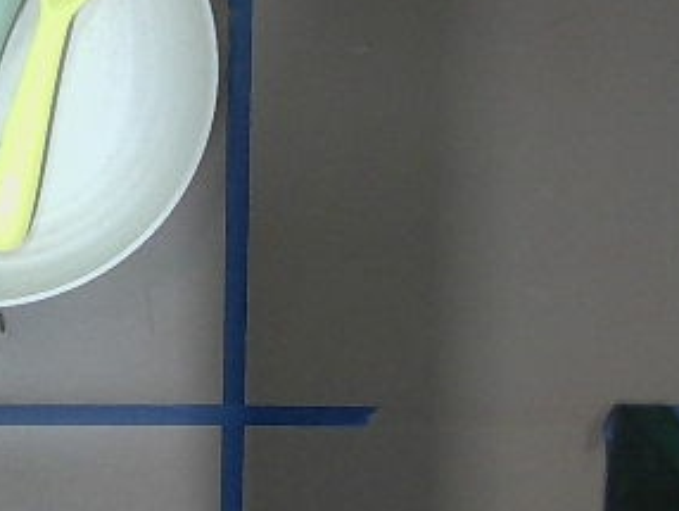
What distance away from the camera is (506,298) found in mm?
490

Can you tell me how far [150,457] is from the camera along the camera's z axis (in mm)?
495

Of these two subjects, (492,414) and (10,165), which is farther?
(492,414)

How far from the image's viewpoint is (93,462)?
49.2 cm

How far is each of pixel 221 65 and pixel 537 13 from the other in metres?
0.128

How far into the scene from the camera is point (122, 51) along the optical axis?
0.435 metres

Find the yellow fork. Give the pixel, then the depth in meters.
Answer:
(36, 62), 0.421 meters

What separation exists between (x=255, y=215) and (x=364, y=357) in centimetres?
8.0

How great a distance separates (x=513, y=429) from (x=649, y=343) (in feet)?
0.226

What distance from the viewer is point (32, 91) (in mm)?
424

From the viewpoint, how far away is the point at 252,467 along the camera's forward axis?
0.502m

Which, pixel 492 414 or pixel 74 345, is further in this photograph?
pixel 492 414

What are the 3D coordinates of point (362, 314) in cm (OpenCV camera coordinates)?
(0.9, 2.5, 48.5)

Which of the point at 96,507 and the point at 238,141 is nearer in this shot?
the point at 238,141

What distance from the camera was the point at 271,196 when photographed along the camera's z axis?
18.25 inches

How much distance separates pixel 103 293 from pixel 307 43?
136mm

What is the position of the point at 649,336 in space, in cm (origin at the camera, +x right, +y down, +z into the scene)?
(13.2, 3.4, 50.4)

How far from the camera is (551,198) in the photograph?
0.478m
